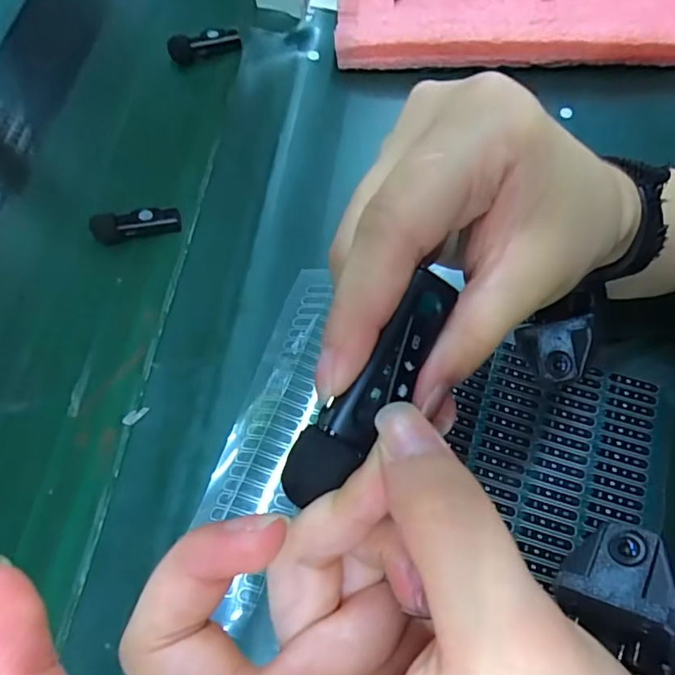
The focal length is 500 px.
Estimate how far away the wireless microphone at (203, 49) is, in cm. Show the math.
Edge pixels: (168, 53), (241, 40)
Real size across the line of sight: about 6.8 cm
Size in the image = sqrt((241 - 168)^2 + (53 - 40)^2) = 74 px
Distance from the camera = focal length * real size / size in the image = 500 * 6.8 / 74 = 45.9 cm
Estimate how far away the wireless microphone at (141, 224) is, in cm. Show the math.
Edge pixels: (90, 231), (181, 220)
Real size across the line of sight: about 7.0 cm
Size in the image = sqrt((181 - 90)^2 + (231 - 220)^2) = 92 px
Distance from the camera = focal length * real size / size in the image = 500 * 7.0 / 92 = 38.0 cm
